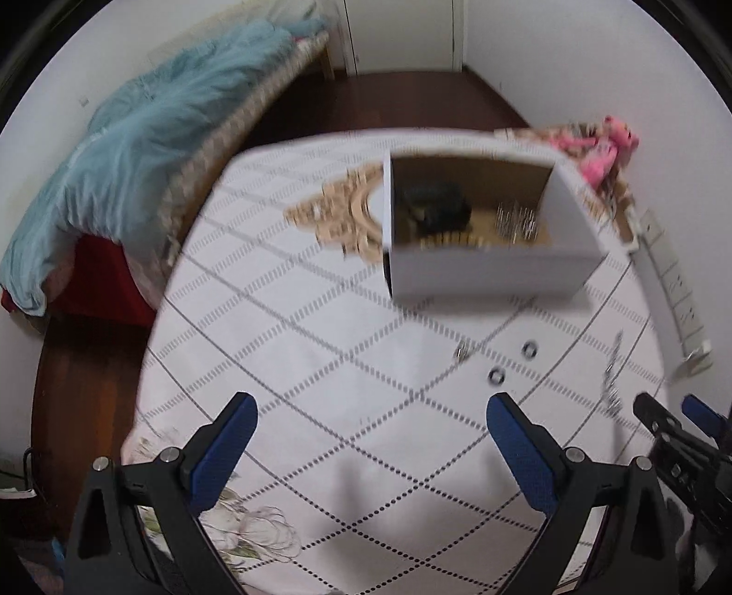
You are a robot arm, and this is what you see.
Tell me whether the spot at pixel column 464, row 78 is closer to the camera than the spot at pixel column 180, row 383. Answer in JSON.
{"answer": false}

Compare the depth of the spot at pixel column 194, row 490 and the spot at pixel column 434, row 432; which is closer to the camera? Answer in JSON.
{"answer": "spot at pixel column 194, row 490"}

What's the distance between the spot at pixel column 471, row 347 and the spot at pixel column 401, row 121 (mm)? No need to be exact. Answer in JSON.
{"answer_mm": 1392}

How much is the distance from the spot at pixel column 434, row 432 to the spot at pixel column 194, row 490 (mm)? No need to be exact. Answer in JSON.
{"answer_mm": 174}

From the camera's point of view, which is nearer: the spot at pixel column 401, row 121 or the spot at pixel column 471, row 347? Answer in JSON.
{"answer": "spot at pixel column 471, row 347"}

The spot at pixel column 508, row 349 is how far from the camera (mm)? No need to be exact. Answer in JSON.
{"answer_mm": 211}

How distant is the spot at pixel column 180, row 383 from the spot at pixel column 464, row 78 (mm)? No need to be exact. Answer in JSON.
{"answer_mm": 2447}

